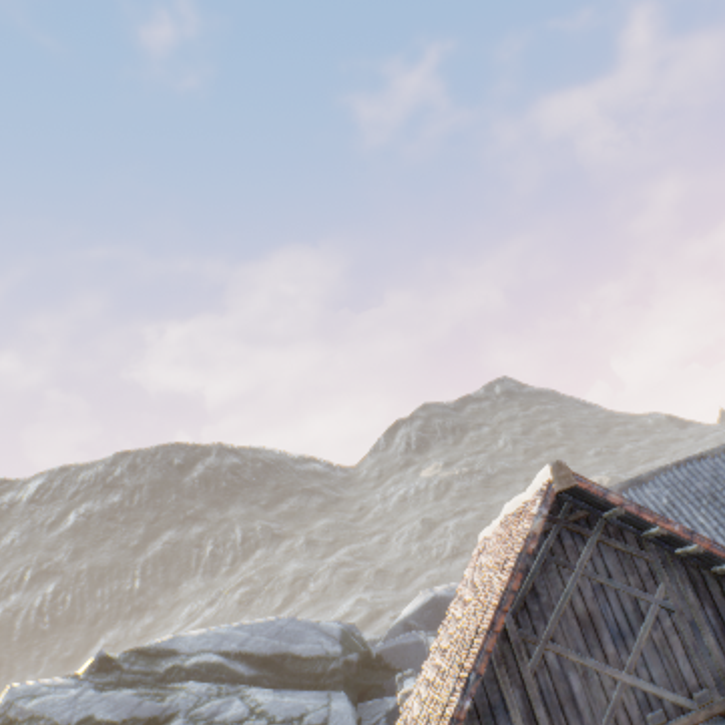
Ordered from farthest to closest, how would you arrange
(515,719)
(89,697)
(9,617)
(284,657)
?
(9,617)
(284,657)
(89,697)
(515,719)

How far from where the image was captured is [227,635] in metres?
27.6

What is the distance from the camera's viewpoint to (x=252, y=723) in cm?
2209

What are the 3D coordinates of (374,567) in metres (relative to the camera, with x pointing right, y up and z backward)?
(2.25, -22.57, -75.64)

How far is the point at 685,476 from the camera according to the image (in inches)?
577

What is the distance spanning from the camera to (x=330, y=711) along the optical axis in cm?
2254

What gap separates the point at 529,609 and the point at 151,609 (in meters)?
86.9

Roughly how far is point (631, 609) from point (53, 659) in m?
87.1

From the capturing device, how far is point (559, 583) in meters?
7.74

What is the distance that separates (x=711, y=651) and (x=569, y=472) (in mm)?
2605

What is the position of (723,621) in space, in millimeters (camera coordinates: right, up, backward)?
(4343, -3064, -7447)

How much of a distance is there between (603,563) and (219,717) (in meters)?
18.6

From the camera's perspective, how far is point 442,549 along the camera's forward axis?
7572 centimetres

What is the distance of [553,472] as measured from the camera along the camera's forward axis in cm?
750

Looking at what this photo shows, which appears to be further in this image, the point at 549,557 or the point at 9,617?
the point at 9,617

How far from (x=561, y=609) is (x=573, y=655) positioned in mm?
483

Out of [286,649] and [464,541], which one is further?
[464,541]

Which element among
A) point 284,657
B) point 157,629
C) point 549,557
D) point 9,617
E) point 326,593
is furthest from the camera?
point 9,617

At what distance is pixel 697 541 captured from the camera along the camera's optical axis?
713 centimetres

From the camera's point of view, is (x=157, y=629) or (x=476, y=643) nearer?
(x=476, y=643)

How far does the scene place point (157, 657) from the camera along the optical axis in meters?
26.4

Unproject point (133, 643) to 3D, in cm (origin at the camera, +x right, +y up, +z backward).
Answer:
(-2423, -3065, -8023)

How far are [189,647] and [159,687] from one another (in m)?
2.36
